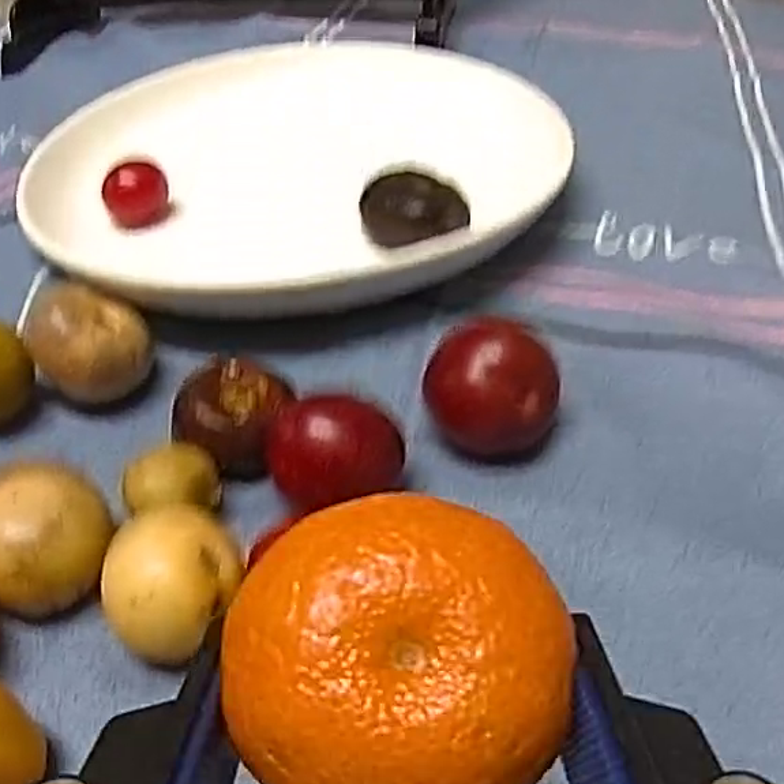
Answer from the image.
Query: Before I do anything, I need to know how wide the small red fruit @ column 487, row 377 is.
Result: 4 cm.
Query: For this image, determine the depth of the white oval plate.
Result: 42 cm.
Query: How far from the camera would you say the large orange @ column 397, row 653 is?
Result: 9 cm.
